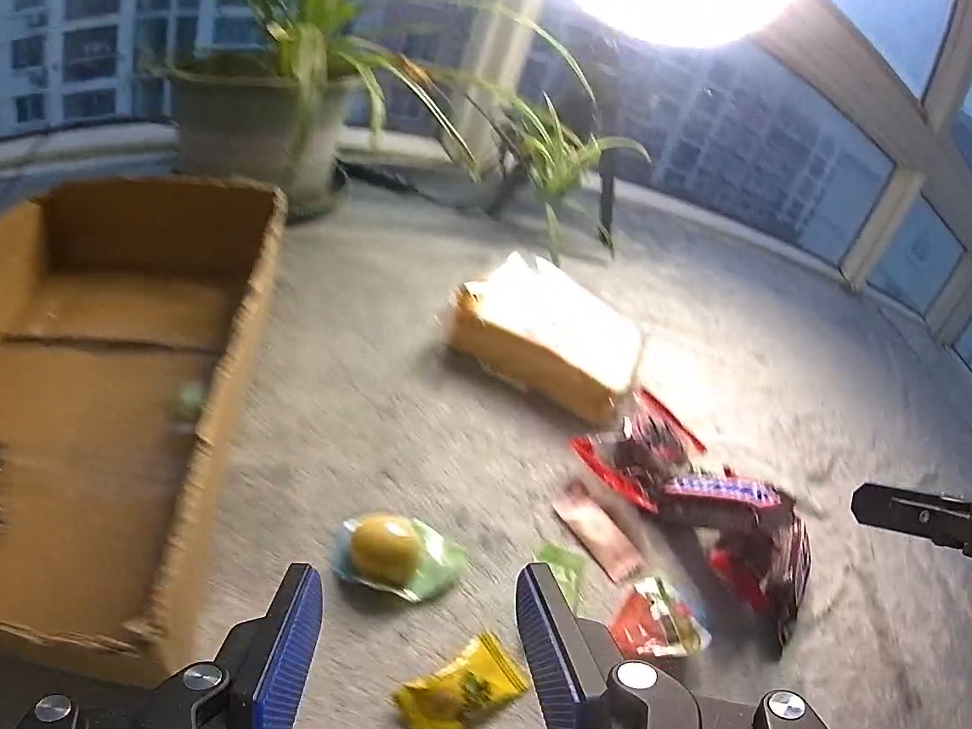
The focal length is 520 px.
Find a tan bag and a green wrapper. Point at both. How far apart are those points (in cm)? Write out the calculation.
Tan bag: pixel (548, 336), depth ≈ 28.4 cm
Green wrapper: pixel (394, 556), depth ≈ 19.4 cm
Difference across the image ≈ 13.1 cm
Depth difference = 28.4 - 19.4 = 9.0 cm
Distance = √(difference across the image² + depth difference²) = √(13.1² + 9.0²) = 15.9 cm
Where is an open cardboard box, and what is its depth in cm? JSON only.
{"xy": [226, 386], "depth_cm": 17.1}
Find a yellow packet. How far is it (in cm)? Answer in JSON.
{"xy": [459, 692], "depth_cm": 16.8}
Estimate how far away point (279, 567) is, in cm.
19.5
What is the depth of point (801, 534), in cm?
23.7
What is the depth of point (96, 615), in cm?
15.7
